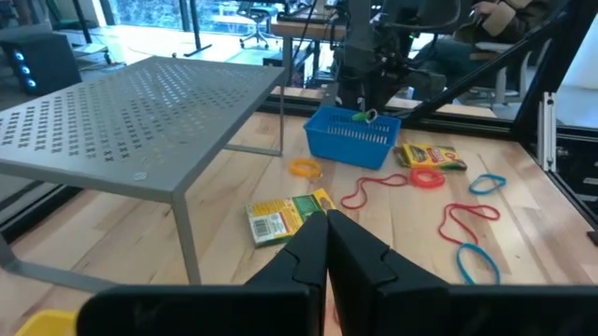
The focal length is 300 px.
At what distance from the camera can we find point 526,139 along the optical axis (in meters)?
0.611

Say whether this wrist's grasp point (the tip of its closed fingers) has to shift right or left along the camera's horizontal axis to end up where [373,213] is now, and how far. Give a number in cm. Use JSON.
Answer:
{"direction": "right", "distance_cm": 9.1}

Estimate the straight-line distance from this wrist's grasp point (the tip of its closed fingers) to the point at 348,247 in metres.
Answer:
0.033

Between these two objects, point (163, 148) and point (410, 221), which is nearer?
point (163, 148)

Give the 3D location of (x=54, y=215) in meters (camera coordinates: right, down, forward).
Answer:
(-0.327, 0.059, 0.397)

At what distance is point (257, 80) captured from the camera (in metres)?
0.410

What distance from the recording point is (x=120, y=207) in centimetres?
41.4

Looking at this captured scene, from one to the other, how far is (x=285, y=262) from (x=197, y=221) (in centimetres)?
36.1

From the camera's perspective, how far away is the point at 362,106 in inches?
24.97

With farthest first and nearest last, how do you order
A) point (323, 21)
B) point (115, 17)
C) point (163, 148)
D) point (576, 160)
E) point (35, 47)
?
point (115, 17) > point (35, 47) > point (323, 21) > point (576, 160) > point (163, 148)

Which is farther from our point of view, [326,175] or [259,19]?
[259,19]

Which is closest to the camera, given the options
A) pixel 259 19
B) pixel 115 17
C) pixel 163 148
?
pixel 163 148

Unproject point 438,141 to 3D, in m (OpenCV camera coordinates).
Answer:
(0.281, -0.060, 0.616)

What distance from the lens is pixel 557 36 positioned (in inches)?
20.45

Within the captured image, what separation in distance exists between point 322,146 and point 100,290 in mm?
370

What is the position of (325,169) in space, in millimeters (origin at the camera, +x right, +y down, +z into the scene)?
(42, -2, 515)

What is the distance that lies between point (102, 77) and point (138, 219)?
0.197m

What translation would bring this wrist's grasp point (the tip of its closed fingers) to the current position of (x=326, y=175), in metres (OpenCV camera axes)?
(0.032, -0.011, 0.389)

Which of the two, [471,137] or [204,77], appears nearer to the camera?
[204,77]

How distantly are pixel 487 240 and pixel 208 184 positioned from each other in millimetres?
397

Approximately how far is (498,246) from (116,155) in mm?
434

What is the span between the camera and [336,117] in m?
0.601

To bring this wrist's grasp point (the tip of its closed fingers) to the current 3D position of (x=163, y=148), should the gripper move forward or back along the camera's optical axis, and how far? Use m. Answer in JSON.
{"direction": "forward", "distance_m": 0.140}

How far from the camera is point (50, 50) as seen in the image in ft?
9.344

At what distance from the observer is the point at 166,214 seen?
40.7cm

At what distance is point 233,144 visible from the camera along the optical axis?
1.887 ft

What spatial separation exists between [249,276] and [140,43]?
4.608 meters
